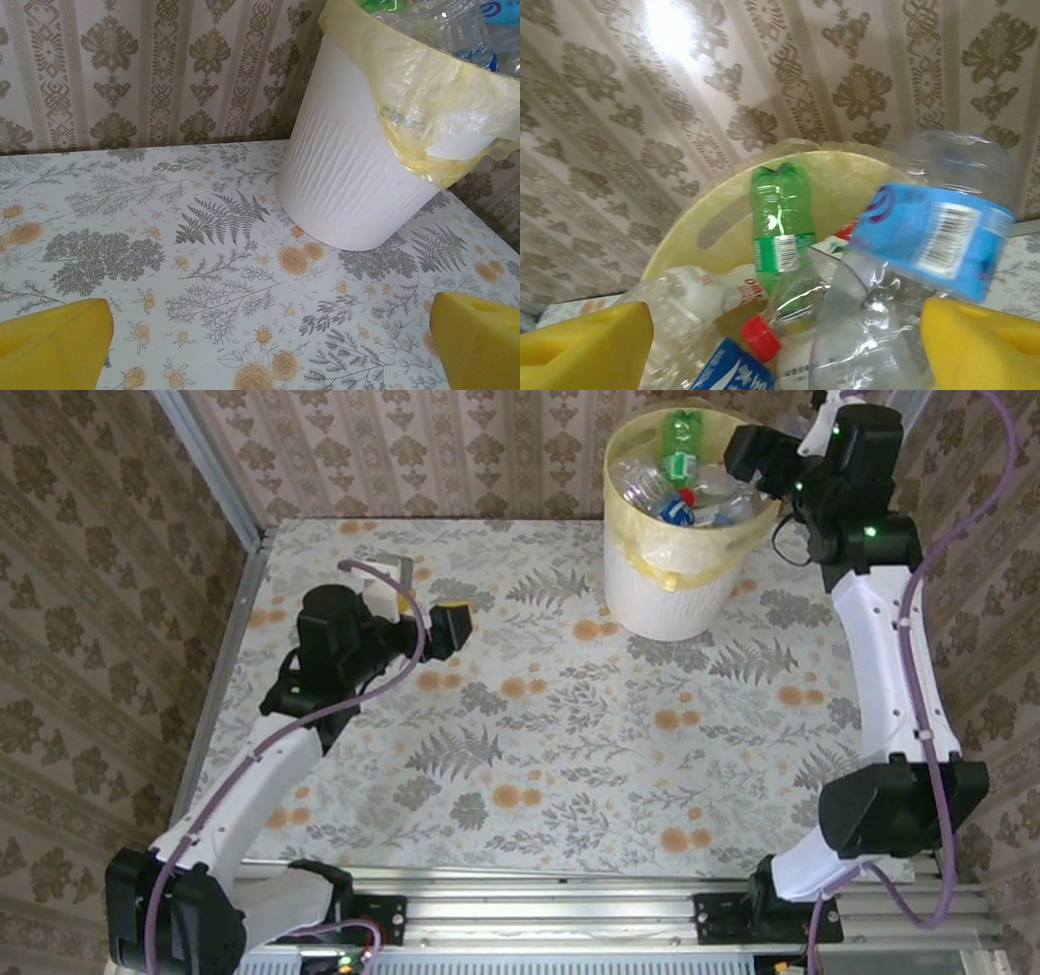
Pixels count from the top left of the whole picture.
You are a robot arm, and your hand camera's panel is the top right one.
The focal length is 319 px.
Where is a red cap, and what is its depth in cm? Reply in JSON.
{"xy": [760, 335], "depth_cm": 22.3}
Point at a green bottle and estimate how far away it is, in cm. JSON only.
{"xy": [784, 227], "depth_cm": 28.3}
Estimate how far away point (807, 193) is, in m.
0.31
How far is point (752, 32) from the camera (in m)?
0.33
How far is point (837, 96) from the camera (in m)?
0.37
